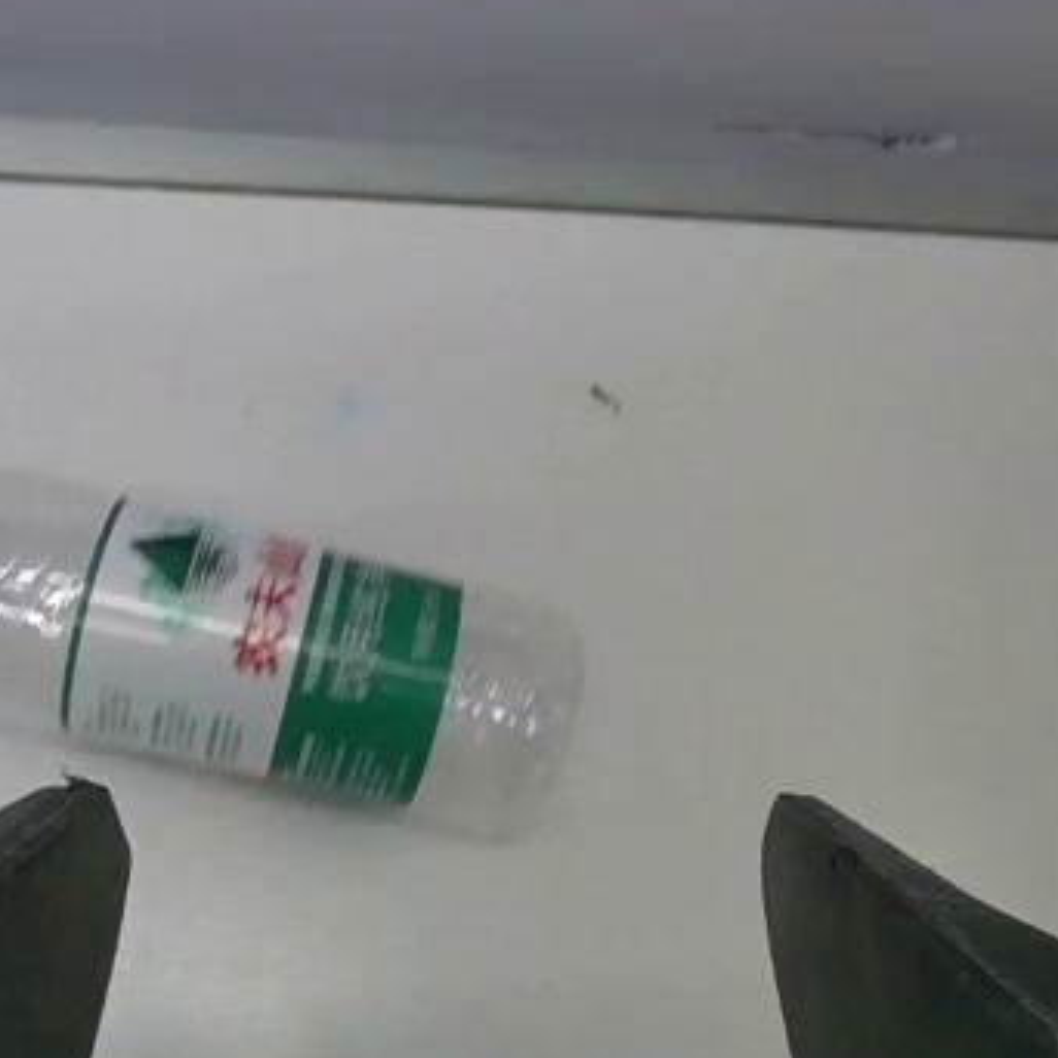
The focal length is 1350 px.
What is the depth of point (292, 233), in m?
0.435
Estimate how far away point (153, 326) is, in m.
0.414
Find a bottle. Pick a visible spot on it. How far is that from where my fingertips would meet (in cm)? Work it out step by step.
Where the fingertips would meet: pixel (436, 817), depth ≈ 14.9 cm
Bottle: pixel (119, 620), depth ≈ 30.9 cm
Forward = object depth - fingertip depth = 30.9 - 14.9 = 16.0 cm
Right of the fingertips ≈ -7.8 cm
Down from the fingertips ≈ -2.8 cm
Straight-line distance = √(forward² + right² + down²) = √(16.0² + (-7.8)² + (-2.8)²) = 18.0 cm
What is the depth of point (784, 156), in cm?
49.3
